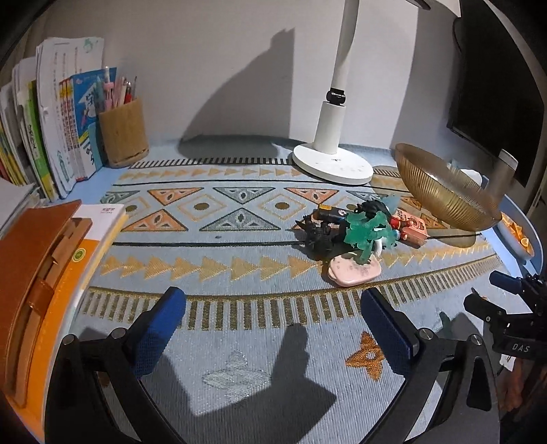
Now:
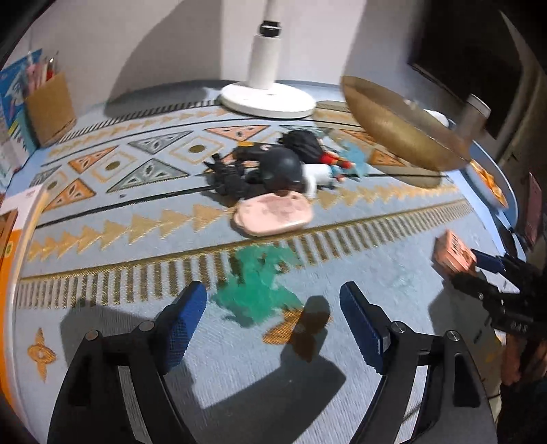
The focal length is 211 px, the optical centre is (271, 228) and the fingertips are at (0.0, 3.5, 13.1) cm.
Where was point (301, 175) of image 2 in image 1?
[373, 238]
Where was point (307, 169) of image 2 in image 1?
[378, 233]
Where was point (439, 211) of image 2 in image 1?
[473, 267]
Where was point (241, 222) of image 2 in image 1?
[335, 275]
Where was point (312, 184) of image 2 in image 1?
[380, 246]
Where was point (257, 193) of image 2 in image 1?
[340, 251]
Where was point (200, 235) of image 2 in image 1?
[295, 281]
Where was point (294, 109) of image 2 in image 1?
[358, 176]
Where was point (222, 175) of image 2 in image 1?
[313, 234]
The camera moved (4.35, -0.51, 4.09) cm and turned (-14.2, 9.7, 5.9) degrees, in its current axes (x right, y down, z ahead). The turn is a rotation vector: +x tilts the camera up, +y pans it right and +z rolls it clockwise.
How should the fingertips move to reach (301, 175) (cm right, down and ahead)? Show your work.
In image 1: (373, 238)
Lens distortion: too large to triangulate
Depth by eye ~ 16.4 cm
Right of the camera ~ 2.4 cm
Down from the camera ~ -4.3 cm
From the fingertips = (right, down, depth) - fingertips = (2.4, -4.3, 16.4) - (0.0, 3.5, 13.1) = (2.4, -7.8, 3.3) cm
Would closing now pinch that exact spot? no
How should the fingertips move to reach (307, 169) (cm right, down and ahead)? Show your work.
In image 1: (378, 233)
Lens distortion: too large to triangulate
Depth by eye ~ 17.0 cm
Right of the camera ~ 3.0 cm
Down from the camera ~ -4.9 cm
From the fingertips = (right, down, depth) - fingertips = (3.0, -4.9, 17.0) - (0.0, 3.5, 13.1) = (3.0, -8.4, 3.9) cm
Would closing now pinch that exact spot? no
